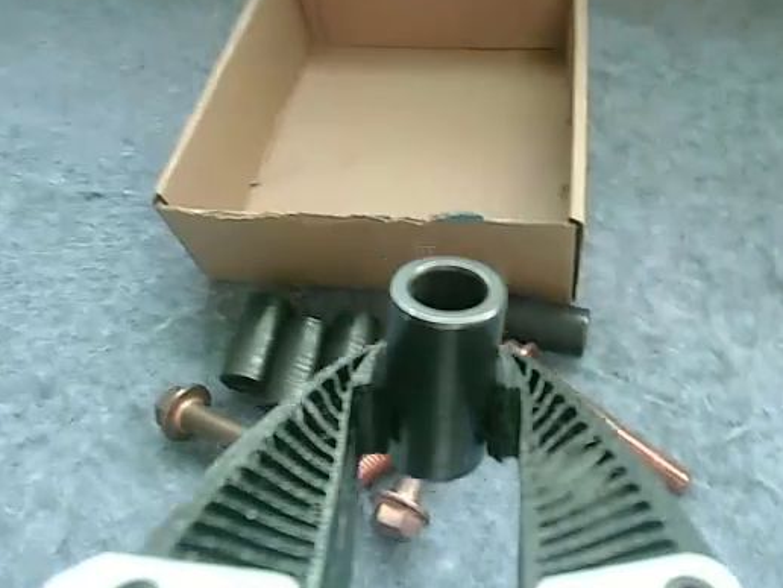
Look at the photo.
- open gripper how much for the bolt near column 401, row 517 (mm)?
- That'd be about 15 mm.
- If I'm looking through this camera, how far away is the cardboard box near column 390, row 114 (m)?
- I'd estimate 0.33 m.
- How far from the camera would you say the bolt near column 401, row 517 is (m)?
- It's 0.21 m away.
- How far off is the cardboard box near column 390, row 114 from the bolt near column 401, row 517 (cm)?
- About 19 cm.
